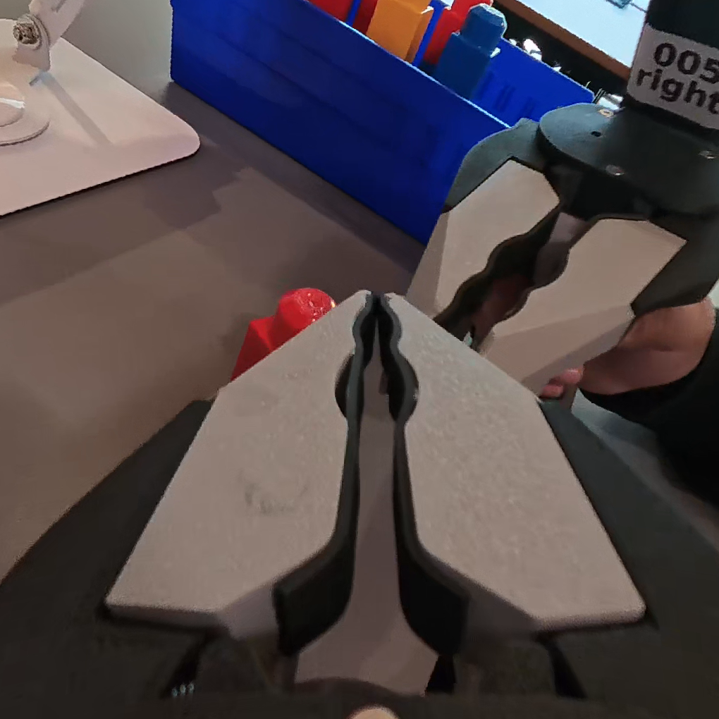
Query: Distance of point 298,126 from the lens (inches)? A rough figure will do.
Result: around 16 inches
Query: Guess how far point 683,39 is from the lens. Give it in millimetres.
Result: around 183 millimetres
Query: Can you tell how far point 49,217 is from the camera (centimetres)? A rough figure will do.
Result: around 29 centimetres
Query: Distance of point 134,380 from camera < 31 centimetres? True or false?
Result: true
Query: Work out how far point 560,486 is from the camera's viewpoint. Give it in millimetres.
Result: around 80 millimetres
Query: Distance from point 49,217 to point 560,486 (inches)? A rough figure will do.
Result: around 11 inches
